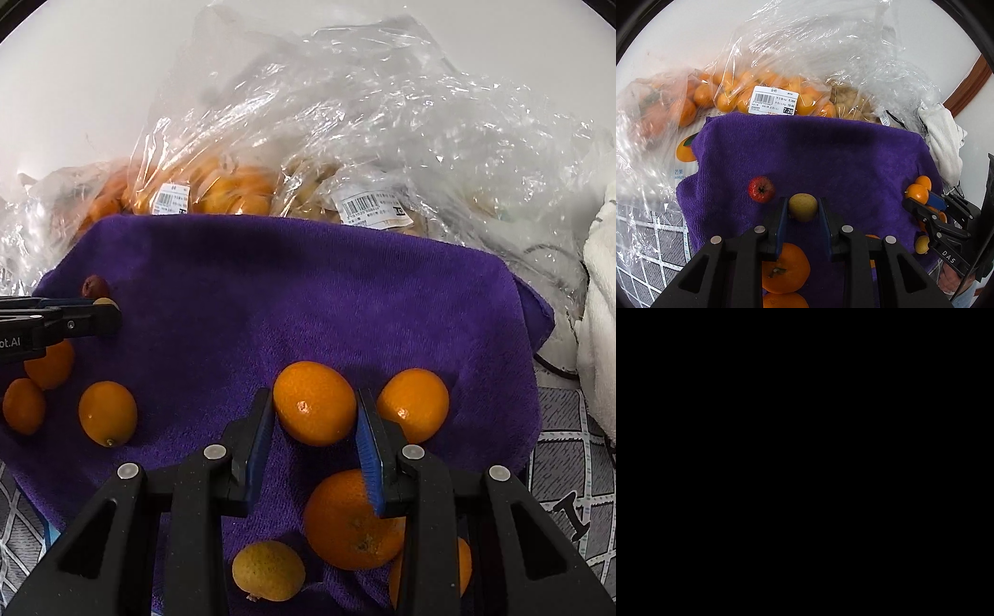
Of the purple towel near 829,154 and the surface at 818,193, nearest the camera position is the surface at 818,193.
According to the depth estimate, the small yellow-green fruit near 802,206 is 112 millimeters from the camera.
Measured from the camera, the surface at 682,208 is 77 millimeters away.
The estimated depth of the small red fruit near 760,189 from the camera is 112 millimeters.
